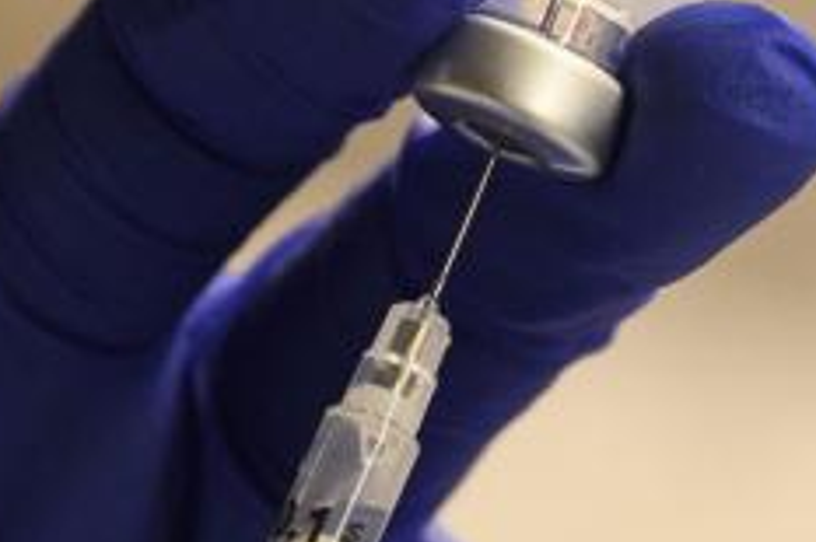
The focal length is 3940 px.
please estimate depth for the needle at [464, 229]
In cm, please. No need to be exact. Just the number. 26
